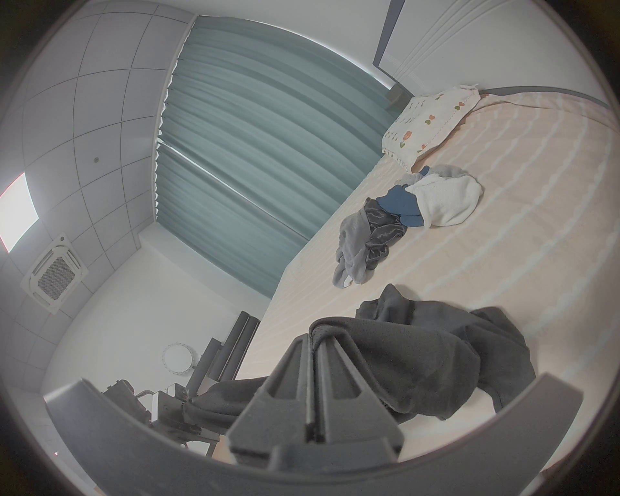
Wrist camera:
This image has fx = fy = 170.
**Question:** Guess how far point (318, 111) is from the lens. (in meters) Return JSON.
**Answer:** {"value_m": 1.182}

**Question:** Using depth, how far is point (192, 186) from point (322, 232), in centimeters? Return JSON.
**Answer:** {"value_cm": 191.2}

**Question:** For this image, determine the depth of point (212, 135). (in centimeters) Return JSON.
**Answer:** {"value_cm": 144.1}

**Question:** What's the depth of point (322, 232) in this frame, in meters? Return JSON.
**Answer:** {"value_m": 1.339}

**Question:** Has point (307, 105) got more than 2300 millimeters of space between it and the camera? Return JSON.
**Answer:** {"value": false}

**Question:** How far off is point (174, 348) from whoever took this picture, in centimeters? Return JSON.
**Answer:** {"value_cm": 189.9}

